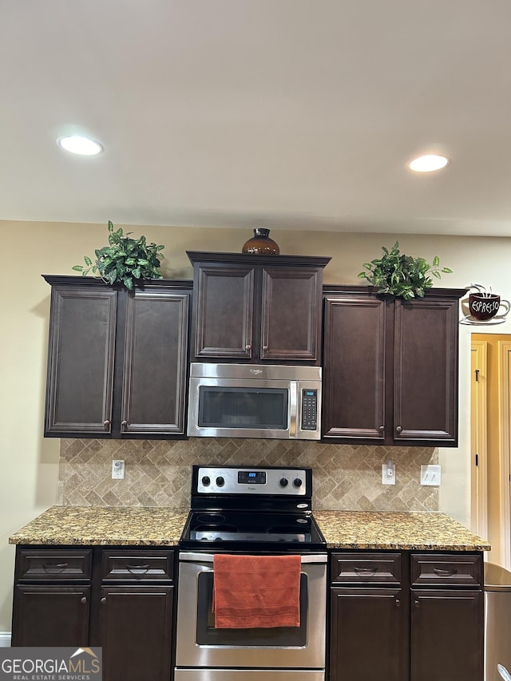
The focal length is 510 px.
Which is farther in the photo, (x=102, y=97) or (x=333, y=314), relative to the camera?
(x=333, y=314)

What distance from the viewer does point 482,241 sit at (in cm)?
329

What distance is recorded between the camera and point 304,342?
2854mm

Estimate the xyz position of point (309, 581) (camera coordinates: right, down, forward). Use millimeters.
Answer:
(262, 1171, 2498)

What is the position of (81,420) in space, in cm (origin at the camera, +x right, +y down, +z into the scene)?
(-96, 44, 284)

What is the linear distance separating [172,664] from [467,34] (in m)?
2.78

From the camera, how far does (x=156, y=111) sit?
1.86 metres

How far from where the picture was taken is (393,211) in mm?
2877

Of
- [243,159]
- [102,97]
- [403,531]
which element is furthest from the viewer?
[403,531]

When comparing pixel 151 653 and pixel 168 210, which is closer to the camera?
pixel 151 653

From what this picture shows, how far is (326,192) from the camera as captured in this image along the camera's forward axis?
103 inches

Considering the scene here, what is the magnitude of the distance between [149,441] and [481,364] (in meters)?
2.63

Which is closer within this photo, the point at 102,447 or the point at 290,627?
the point at 290,627

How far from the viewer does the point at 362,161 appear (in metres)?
2.24

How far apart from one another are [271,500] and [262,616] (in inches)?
27.6

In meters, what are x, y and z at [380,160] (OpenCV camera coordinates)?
(0.54, -0.78, 2.23)

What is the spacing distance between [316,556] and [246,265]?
1551 millimetres

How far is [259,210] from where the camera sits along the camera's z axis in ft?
9.58

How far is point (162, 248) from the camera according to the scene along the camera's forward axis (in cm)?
296

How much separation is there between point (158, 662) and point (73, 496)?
1.08 m

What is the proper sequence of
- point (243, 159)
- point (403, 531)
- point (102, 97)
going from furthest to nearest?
1. point (403, 531)
2. point (243, 159)
3. point (102, 97)

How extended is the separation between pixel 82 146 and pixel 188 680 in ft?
8.15

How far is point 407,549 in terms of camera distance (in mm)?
2537
